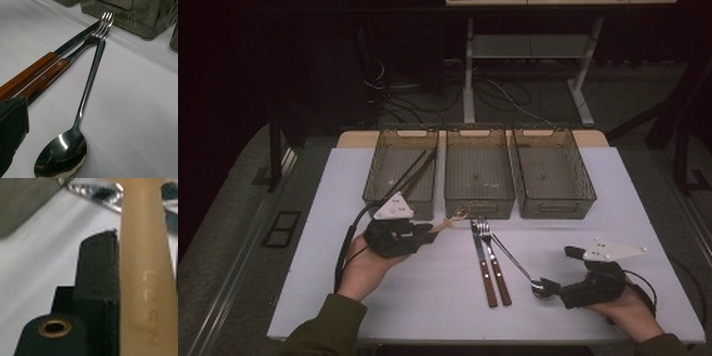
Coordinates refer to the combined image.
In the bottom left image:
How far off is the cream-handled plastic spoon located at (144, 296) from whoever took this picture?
The cream-handled plastic spoon located at (144, 296) sits about 86 mm away.
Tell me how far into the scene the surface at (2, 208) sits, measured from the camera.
The depth is 209 mm.
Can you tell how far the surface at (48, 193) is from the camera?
Approximately 236 mm.
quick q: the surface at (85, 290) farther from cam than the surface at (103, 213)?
No.
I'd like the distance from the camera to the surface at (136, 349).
80 mm, roughly.
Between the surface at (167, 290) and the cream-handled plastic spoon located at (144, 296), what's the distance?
It comes to 6 mm.
